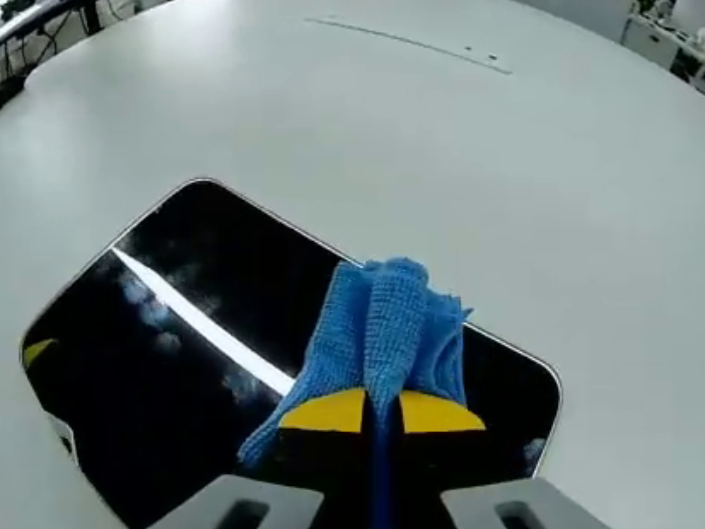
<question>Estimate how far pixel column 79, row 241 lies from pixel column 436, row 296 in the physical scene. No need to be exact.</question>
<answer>about 20cm</answer>
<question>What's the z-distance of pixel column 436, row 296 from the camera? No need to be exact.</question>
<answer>about 13cm</answer>
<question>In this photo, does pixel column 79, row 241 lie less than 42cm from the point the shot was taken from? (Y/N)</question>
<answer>Y</answer>
